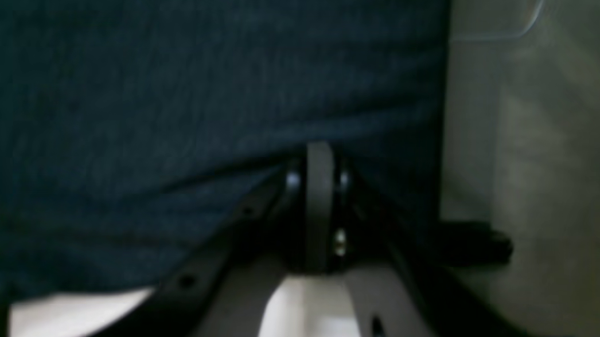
* **sensor-to-dark t-shirt near (168, 87) distance (metres):** 0.125
* **depth at the spot at (222, 188) (metres):** 0.126
* **sensor-to-spot at (15, 0) distance (metres):** 0.123
